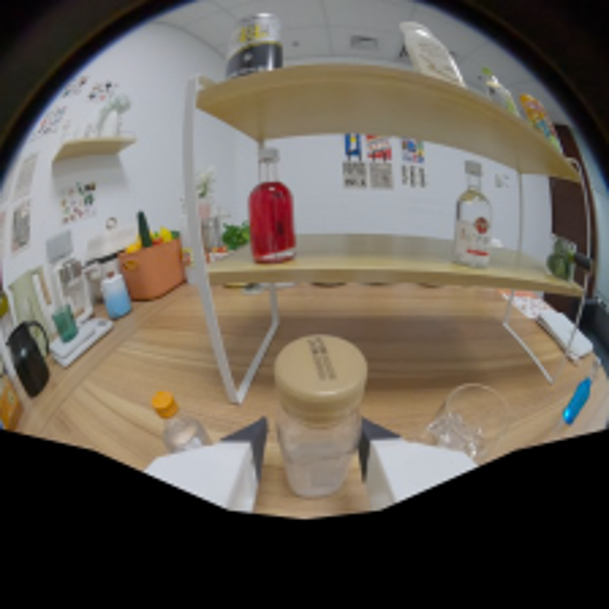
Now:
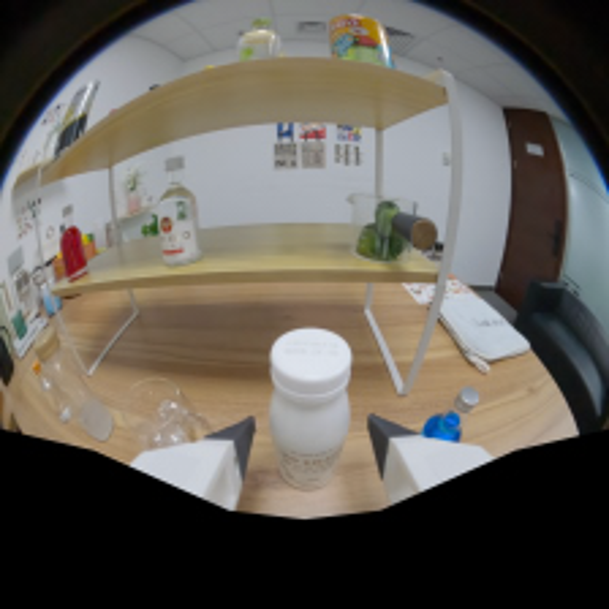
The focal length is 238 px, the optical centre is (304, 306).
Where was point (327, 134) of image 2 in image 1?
[393, 155]
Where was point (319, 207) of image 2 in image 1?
[388, 228]
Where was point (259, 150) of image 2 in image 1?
[328, 168]
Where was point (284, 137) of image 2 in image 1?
[352, 156]
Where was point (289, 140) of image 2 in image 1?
[357, 159]
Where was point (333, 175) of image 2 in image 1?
[401, 196]
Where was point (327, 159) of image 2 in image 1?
[395, 179]
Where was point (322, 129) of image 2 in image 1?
[388, 149]
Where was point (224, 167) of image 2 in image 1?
[293, 183]
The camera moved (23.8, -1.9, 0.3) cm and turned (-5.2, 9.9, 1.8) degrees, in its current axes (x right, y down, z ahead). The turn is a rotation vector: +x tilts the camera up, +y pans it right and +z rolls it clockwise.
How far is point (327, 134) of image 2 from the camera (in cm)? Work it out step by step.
In image 1: (393, 155)
Lens distortion: too large to triangulate
Estimated depth: about 154.5 cm
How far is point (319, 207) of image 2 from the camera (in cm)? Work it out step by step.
In image 1: (388, 228)
Lens distortion: too large to triangulate
Estimated depth: about 186.4 cm
